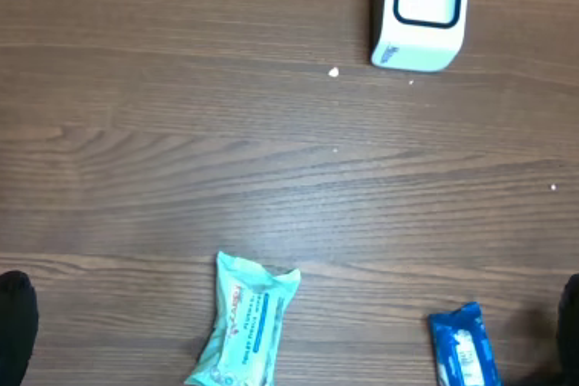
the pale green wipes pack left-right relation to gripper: Left
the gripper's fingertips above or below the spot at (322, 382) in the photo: Above
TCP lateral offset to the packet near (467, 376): Right 16.4 centimeters
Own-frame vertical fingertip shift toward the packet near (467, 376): Down
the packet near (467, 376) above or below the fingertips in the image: Below
